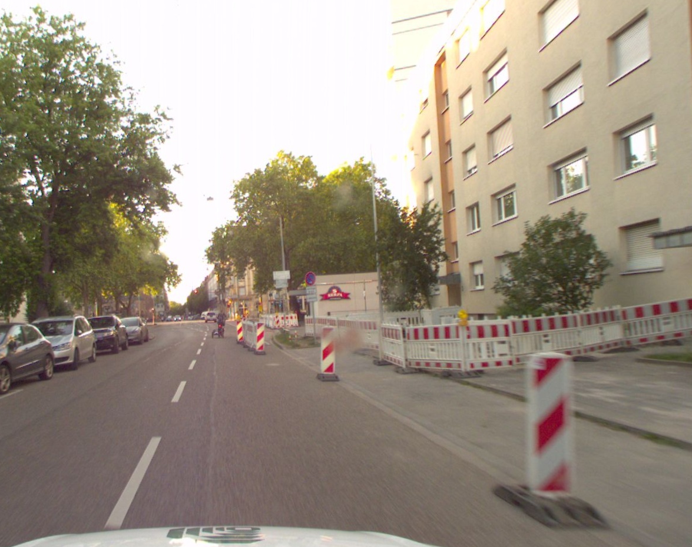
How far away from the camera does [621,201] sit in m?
19.2

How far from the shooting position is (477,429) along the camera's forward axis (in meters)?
7.51

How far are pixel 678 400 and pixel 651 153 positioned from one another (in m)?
11.5

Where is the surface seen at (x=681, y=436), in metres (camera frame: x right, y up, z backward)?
(3.27, -1.67, -6.76)

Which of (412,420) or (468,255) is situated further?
(468,255)

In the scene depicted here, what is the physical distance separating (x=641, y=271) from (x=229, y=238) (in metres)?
51.0

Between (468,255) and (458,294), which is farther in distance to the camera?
(458,294)

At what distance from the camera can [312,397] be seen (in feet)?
33.1

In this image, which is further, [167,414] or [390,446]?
[167,414]

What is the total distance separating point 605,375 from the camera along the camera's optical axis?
1130cm

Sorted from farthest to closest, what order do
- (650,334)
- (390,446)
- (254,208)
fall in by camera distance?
(254,208) → (650,334) → (390,446)

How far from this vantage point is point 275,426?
7456 mm

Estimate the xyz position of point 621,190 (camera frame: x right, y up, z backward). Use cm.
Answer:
(755, 230, -1921)

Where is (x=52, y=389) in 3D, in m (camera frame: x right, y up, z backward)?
(-6.12, -2.38, -10.79)

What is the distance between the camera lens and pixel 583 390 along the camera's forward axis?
9.72 meters

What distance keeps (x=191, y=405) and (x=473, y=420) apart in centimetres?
415

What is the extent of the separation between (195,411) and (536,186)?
18.9 meters

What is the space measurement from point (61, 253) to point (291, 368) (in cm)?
2094

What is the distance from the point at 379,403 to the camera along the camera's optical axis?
9634mm

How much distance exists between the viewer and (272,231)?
60.4 meters

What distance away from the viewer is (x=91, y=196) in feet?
97.4

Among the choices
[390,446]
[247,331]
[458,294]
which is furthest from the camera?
[458,294]

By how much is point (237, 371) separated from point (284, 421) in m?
6.85
